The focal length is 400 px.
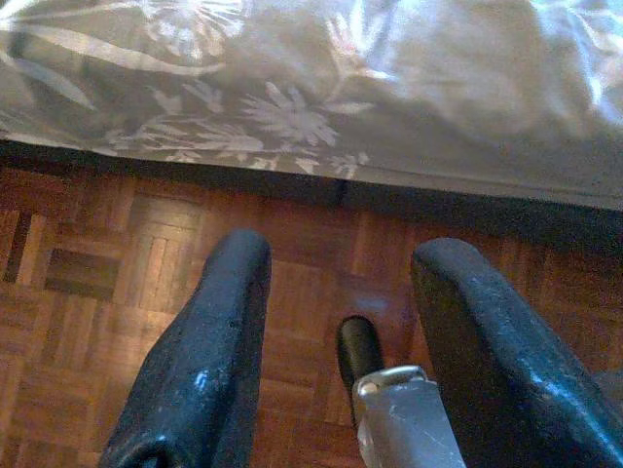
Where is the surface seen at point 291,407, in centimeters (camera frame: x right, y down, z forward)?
(-3.3, 29.2, 66.4)

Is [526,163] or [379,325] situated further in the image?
[379,325]

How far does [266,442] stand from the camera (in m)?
0.66

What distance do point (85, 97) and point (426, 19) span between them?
0.28 meters

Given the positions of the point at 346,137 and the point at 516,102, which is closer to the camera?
the point at 516,102

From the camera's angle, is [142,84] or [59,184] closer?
[142,84]

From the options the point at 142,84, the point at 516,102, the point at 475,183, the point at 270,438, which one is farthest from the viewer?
the point at 270,438

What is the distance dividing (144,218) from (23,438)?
16.86 inches

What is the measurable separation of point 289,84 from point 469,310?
0.859ft

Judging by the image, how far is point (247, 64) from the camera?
0.952ft

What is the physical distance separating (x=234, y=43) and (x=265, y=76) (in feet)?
0.10

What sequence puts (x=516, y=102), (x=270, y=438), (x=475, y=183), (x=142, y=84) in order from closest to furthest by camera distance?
(x=516, y=102), (x=142, y=84), (x=475, y=183), (x=270, y=438)

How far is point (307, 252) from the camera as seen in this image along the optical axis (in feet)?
2.25

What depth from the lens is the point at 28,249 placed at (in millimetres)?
714

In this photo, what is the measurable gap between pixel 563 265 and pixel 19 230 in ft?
3.18

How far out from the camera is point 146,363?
0.206 feet

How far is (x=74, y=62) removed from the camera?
30.5 cm

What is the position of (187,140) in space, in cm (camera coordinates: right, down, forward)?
(-12.7, -9.7, 40.4)

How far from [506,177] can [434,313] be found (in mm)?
303

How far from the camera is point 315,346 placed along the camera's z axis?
2.207 ft

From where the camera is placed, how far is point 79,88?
326mm

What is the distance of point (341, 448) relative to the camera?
656 mm

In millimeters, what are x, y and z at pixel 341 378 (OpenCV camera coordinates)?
(51, 243, 662)
